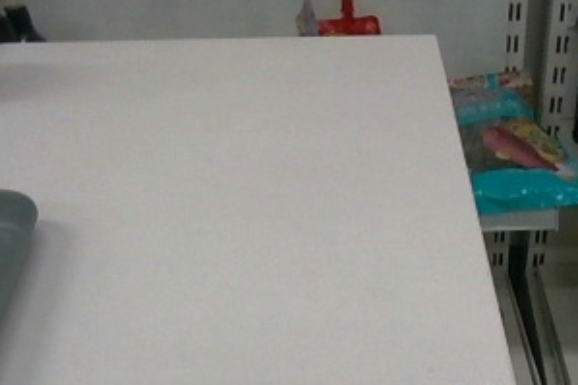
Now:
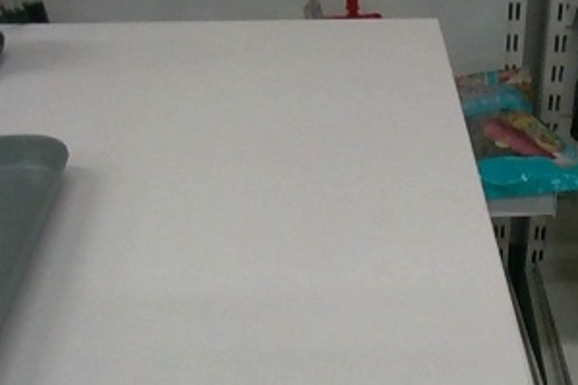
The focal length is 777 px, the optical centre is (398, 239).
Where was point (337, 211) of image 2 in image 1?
[327, 275]
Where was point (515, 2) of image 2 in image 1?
[515, 3]
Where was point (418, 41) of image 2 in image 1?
[415, 65]
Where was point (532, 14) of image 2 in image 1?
[533, 14]
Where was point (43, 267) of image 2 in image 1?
[6, 349]
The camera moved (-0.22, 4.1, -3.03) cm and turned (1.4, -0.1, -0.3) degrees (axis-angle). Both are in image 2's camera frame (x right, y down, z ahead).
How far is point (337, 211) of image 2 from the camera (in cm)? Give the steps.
In image 1: (327, 275)
Lens distortion: small
Without the rotation = (327, 275) rotated by (-1.4, 0.1, 0.3) degrees = (328, 294)
Parallax in y = 294 - 211 = 83 px
Pixels from centre = 294 - 239 = 55 px
Depth = (focal length × move down - pixels from centre × move ahead) / parallax = (777 × 4.1 - 55 × (-3.03)) / 83 = (3185.7 - (-166.65)) / 83 = 3352.35 / 83 = 40.4 cm
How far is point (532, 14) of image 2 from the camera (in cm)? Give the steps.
In image 1: (533, 14)
Lens distortion: small
Without the rotation = (533, 14) rotated by (-1.4, 0.1, 0.3) degrees = (535, 35)
Parallax in y = 35 - 14 = 21 px
Pixels from centre = 35 - 239 = -204 px
Depth = (focal length × move down - pixels from centre × move ahead) / parallax = (777 × 4.1 - (-204) × (-3.03)) / 21 = (3185.7 - 618.12) / 21 = 2567.58 / 21 = 122.3 cm
